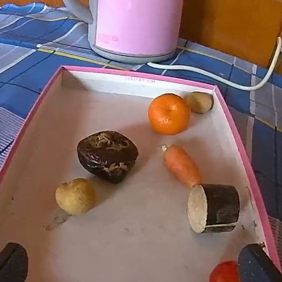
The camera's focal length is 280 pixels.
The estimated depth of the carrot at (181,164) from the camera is 22.4 centimeters.
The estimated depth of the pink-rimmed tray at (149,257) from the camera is 17.8 centimeters.
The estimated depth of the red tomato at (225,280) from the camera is 14.9 centimeters.
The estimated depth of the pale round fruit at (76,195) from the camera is 18.1 centimeters.
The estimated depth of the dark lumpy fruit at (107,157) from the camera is 20.8 centimeters.
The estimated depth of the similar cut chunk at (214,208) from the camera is 17.4 centimeters.
